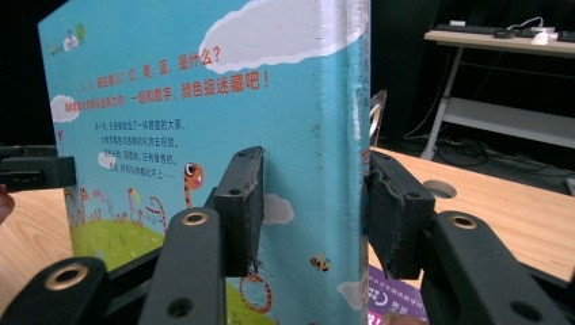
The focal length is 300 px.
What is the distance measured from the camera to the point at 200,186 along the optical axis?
137 millimetres

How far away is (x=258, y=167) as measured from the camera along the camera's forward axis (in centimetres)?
9.0

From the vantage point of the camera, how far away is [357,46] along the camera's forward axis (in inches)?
3.21

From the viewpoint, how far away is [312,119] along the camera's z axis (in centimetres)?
8.8

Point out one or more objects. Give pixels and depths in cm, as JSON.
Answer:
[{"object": "book", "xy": [299, 136], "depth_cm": 9.2}]

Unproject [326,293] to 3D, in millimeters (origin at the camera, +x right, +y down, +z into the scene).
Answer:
(13, 42, 94)

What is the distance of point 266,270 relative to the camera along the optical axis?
4.45 inches

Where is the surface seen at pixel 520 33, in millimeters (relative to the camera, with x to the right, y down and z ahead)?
(1002, -559, 1251)

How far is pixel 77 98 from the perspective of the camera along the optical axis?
213mm

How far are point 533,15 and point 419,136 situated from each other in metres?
0.823

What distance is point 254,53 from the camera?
97 millimetres

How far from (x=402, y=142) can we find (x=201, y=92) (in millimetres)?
2003

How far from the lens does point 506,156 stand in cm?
186.7

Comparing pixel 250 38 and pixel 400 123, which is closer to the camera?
pixel 250 38

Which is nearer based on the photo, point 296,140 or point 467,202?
point 296,140

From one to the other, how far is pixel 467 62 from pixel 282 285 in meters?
1.878

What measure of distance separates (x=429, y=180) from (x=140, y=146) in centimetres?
44.5

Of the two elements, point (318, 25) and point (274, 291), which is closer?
point (318, 25)
